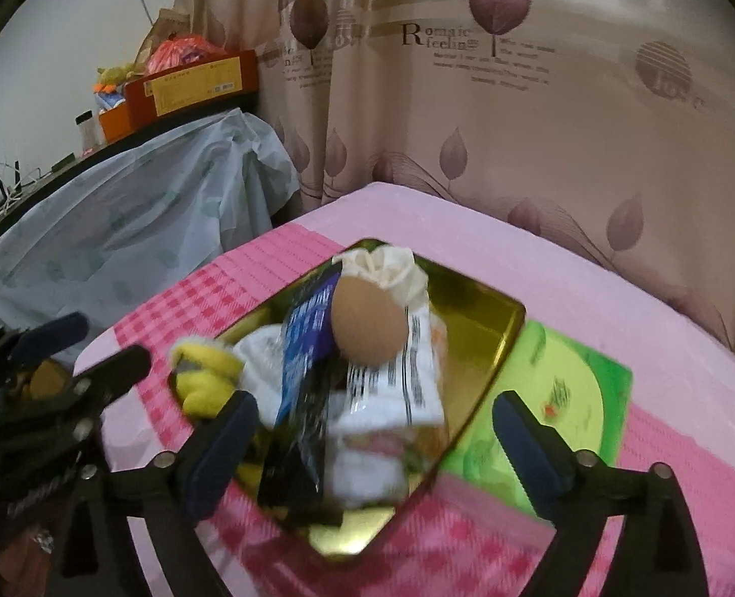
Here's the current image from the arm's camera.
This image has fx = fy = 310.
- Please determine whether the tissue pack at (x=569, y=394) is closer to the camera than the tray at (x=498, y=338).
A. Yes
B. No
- A
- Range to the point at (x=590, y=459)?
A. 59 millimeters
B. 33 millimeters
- A
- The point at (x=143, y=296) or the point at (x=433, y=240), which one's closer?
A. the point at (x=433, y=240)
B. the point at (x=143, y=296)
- A
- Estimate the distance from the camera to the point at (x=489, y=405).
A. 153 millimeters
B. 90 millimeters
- A
